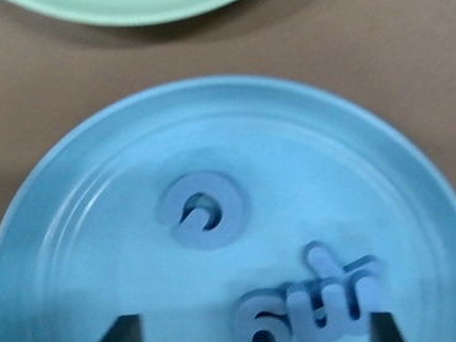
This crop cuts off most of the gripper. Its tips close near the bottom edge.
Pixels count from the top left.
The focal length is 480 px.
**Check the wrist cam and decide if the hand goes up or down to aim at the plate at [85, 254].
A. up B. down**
A

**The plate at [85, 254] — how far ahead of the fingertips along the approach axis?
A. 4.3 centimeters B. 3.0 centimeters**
A

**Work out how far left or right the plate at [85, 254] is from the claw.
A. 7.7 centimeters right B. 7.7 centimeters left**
B

